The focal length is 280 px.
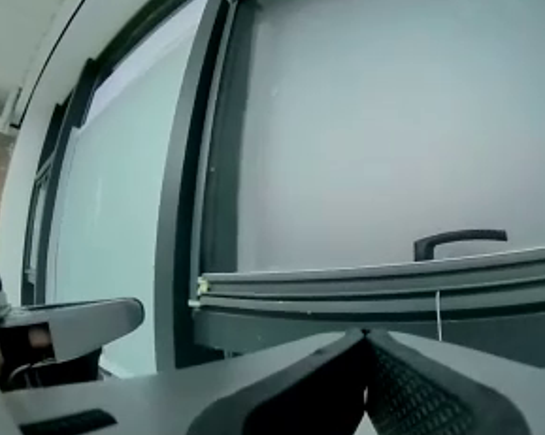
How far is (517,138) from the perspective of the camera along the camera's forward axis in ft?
0.966

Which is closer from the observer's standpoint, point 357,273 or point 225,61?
point 357,273

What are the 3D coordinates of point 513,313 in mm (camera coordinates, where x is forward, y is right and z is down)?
(234, 256, 117)

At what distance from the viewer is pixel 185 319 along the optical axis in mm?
557

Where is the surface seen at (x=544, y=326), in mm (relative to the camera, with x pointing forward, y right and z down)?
(208, 280, 132)

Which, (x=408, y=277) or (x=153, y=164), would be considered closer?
(x=408, y=277)

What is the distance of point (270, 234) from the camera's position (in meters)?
0.562

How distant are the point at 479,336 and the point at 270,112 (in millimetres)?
577

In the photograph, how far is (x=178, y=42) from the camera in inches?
43.82

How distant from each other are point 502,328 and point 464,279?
73mm

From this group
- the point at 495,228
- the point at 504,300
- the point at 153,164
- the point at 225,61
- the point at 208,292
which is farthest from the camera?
the point at 153,164

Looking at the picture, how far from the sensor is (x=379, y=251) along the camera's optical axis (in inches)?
16.43

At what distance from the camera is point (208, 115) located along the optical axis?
627mm

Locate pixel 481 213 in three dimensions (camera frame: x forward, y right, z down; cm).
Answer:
(32.1, 28.5, 0.0)

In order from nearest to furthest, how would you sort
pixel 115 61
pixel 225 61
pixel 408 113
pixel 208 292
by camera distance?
pixel 408 113 < pixel 208 292 < pixel 225 61 < pixel 115 61

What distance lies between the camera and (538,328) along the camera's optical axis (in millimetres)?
213

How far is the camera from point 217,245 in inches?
23.24

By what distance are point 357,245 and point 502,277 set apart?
230mm

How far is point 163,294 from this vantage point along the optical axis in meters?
0.570

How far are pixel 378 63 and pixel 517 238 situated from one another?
40.1 centimetres

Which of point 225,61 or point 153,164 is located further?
point 153,164

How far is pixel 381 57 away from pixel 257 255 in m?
0.458

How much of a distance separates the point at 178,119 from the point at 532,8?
0.764 metres
